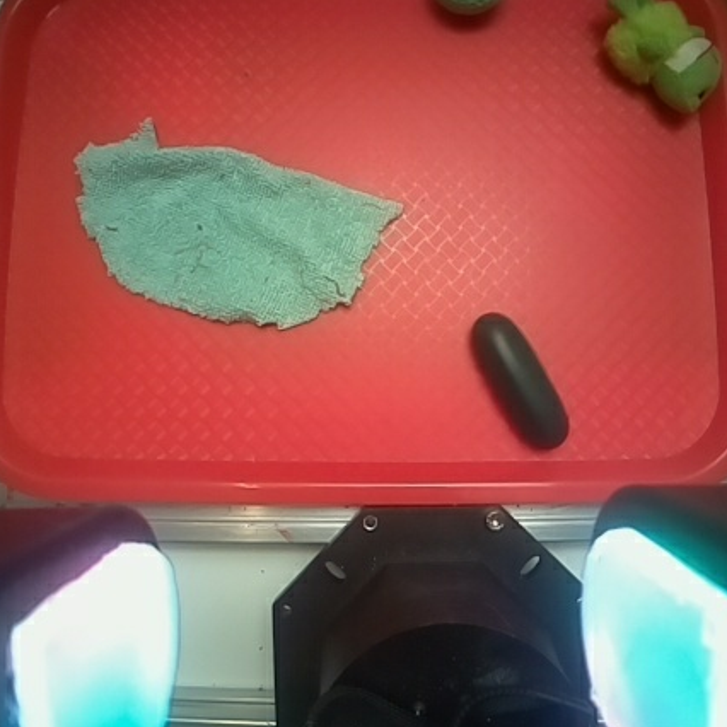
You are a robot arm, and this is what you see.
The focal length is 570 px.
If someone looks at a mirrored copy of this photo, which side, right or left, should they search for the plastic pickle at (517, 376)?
Left

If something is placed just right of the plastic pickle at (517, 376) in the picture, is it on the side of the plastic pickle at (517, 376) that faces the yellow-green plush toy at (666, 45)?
Yes

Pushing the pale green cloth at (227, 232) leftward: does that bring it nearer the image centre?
No

